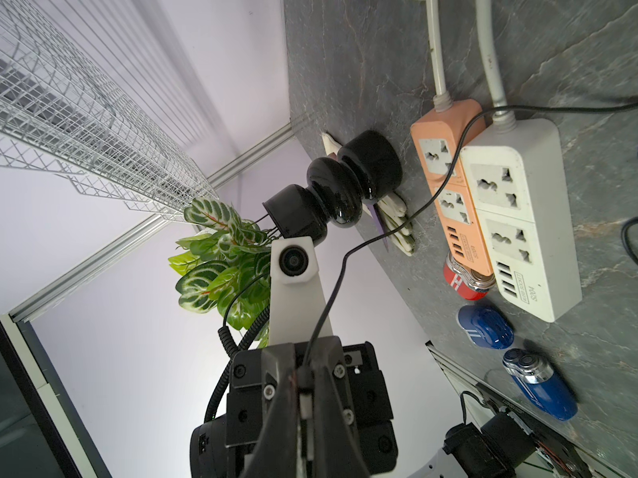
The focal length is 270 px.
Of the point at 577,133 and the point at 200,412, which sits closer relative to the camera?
the point at 577,133

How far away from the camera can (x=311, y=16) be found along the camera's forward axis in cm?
34.6

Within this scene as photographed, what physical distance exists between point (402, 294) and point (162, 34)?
702 mm

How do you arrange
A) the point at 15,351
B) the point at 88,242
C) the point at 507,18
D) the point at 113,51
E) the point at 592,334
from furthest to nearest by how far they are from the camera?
the point at 15,351 → the point at 88,242 → the point at 113,51 → the point at 592,334 → the point at 507,18

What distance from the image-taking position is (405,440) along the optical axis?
2.600ft

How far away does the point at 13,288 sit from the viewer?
24.16 inches

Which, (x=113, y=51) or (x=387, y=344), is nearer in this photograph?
(x=113, y=51)

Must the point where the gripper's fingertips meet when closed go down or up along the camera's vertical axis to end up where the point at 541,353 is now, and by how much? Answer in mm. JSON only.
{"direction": "down", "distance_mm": 76}

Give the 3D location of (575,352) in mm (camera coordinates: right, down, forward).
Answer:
(252, 104, 284)

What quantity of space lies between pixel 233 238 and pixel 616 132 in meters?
0.279

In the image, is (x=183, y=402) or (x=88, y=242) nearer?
(x=88, y=242)

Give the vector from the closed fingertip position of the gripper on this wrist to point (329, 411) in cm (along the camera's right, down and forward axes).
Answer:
(0.8, -0.4, -2.0)

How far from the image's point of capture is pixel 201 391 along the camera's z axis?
2.468ft

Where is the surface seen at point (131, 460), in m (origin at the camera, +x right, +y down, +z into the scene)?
(-0.524, 0.577, 0.728)

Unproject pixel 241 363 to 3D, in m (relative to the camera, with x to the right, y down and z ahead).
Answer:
(-0.046, 0.069, 0.158)

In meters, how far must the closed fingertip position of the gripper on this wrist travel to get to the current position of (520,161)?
0.182

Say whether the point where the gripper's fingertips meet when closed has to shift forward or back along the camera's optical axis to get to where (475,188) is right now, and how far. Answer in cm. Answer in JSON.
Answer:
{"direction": "forward", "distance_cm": 12.8}

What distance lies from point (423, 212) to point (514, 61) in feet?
0.718

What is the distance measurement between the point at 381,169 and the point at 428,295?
30.2cm

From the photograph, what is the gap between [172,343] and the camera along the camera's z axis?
2.468 feet

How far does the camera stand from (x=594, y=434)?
1.115ft

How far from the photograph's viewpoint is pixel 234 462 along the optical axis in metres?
0.152

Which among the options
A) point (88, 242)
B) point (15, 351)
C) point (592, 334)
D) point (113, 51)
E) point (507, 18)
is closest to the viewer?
point (507, 18)

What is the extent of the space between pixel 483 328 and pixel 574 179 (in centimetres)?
22.9

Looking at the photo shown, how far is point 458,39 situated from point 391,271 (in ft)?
1.791

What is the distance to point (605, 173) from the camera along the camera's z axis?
171mm

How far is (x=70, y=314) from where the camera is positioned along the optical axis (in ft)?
2.405
